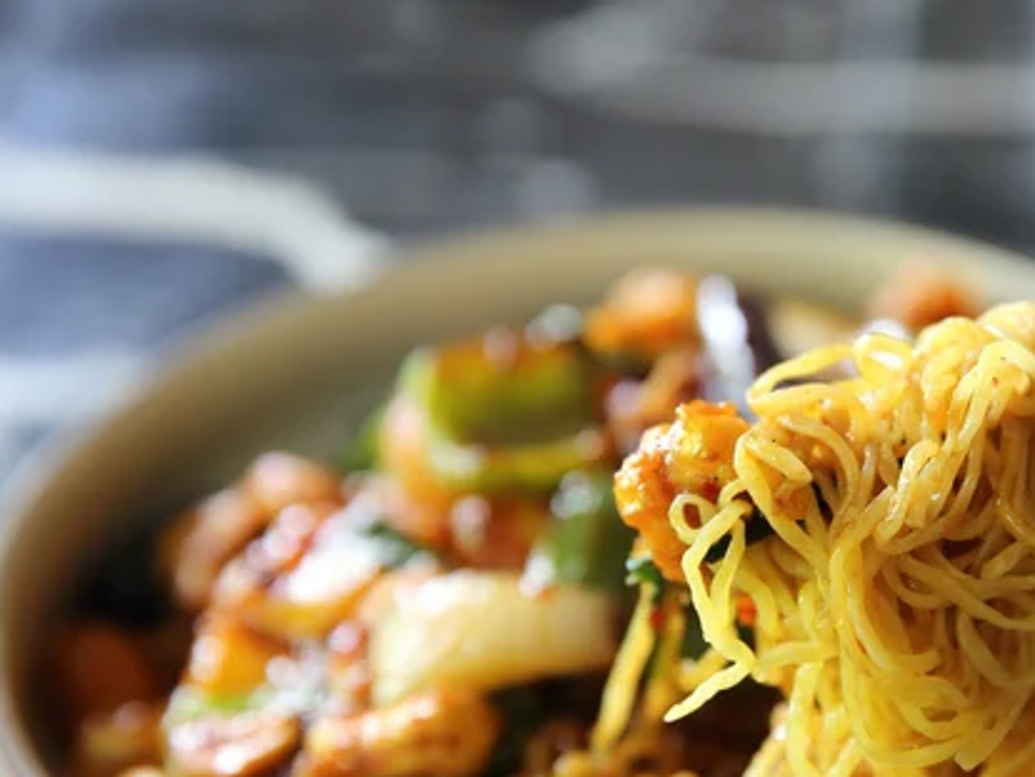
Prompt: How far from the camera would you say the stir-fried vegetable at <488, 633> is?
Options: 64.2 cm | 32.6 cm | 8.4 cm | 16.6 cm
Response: 32.6 cm

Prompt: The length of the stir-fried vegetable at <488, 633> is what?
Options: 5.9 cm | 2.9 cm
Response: 2.9 cm

